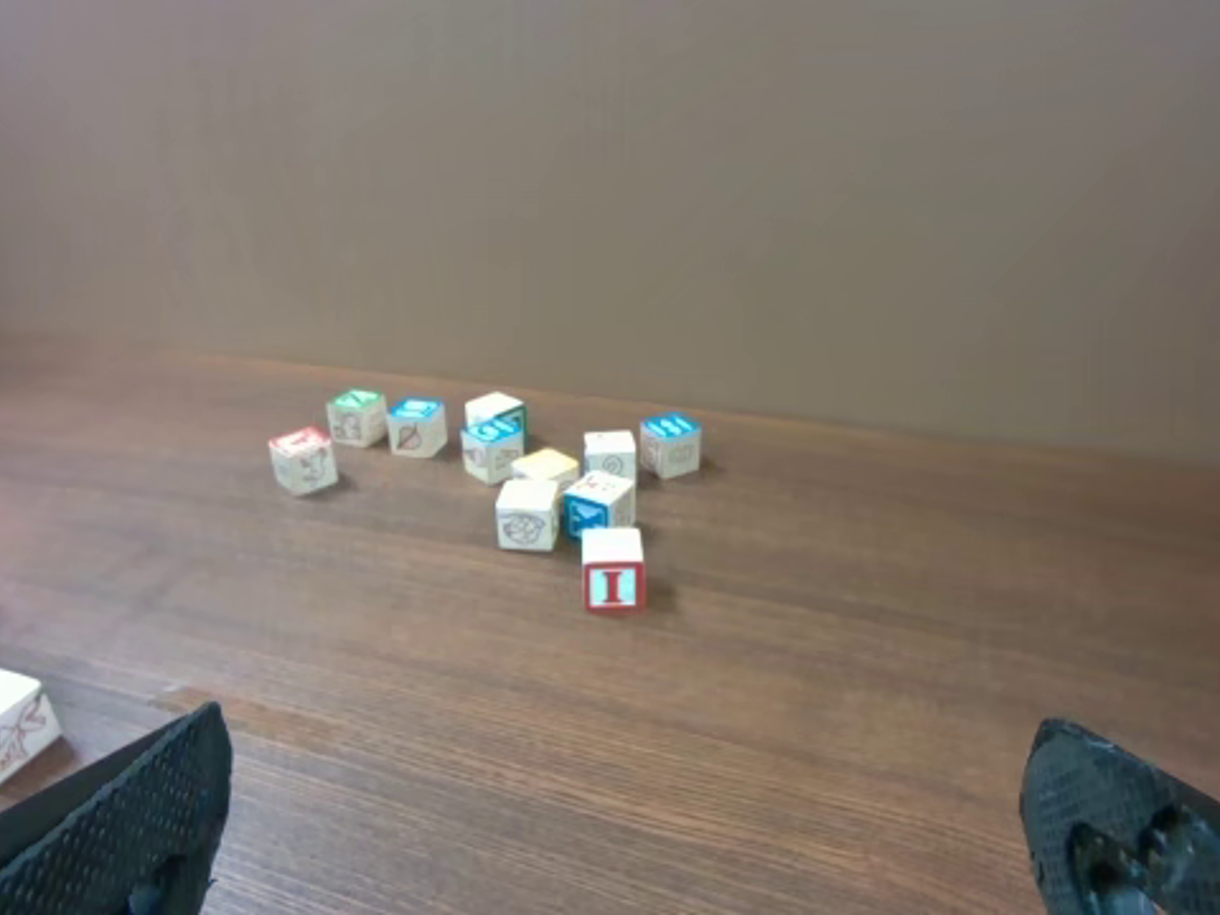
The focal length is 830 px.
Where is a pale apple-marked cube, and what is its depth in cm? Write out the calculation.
Location: (306, 456)
Opposite edges: (294, 432), (314, 492)
Size in pixels = √((314 - 294)² + (492 - 432)²) = 63 px
Physical size ≈ 4.0 cm
Distance from the camera = focal length · physical size / size in pixels = 830 · 4.0 / 63 = 52.7 cm
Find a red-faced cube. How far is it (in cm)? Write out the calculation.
Location: (611, 560)
Opposite edges: (613, 529), (613, 613)
Size in pixels = 613 - 529 = 84 px
Physical size ≈ 4.2 cm
Distance from the camera = focal length · physical size / size in pixels = 830 · 4.2 / 84 = 41.5 cm
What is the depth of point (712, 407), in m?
0.64
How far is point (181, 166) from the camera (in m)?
0.69
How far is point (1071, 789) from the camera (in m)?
0.09
